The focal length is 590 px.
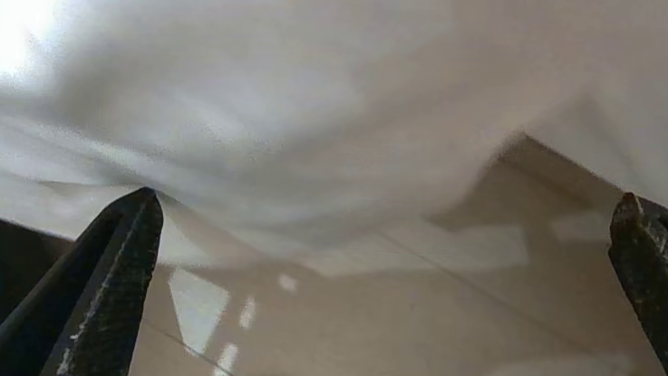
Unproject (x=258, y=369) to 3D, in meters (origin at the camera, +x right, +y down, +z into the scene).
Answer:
(-0.081, 0.198, 0.619)

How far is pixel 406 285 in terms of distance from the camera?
0.616 meters

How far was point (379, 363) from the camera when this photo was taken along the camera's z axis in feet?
1.989

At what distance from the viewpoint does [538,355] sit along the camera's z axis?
22.69 inches

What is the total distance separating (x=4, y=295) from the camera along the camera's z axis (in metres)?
0.462

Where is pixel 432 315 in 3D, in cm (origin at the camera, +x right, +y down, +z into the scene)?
(10.5, 13.6, 60.7)

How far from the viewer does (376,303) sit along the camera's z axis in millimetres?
616

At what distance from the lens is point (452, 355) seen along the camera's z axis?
601mm

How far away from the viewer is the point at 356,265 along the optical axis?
624 mm

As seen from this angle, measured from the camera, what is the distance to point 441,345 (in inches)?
23.73

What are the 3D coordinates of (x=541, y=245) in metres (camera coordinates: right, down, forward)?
(0.216, 0.060, 0.595)

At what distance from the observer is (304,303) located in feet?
2.045
